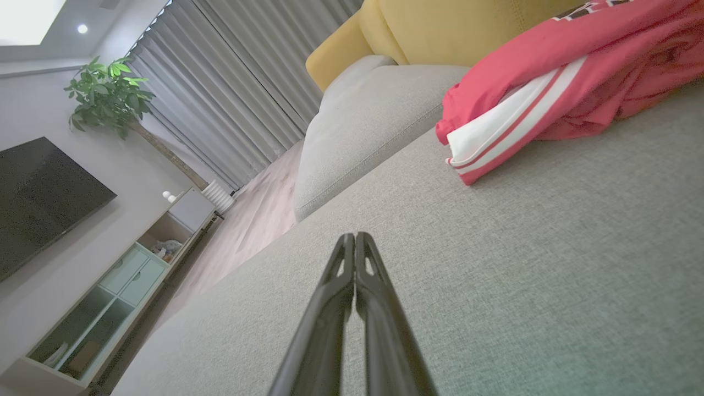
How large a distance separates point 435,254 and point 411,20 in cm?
102.6

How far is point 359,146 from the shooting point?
0.62 metres

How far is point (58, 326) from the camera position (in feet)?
5.12

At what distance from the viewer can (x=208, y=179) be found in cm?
370.2

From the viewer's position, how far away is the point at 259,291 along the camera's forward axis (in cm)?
34.3

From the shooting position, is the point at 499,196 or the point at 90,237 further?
the point at 90,237

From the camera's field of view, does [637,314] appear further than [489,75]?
No

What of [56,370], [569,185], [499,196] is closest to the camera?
[569,185]

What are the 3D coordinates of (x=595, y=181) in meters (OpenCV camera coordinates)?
(0.154, -0.025, 0.168)

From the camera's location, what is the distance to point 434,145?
340 mm

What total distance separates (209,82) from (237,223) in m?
2.02

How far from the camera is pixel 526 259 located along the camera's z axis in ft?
0.53

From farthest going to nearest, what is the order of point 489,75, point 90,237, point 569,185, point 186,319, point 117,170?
point 117,170 → point 90,237 → point 186,319 → point 489,75 → point 569,185

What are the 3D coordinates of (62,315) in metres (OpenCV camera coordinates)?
(-1.772, 0.585, 1.562)

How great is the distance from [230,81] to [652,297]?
3.99 meters

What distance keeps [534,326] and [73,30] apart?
425.4cm

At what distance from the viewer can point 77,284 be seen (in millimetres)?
1881

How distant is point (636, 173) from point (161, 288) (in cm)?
318.9

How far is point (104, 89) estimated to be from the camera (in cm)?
249.3

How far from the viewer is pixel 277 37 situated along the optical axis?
3.07 metres

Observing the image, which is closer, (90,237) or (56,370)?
(56,370)

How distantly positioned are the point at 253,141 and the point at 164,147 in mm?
1063

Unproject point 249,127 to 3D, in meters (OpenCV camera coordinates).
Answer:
(-1.372, -1.228, 3.605)
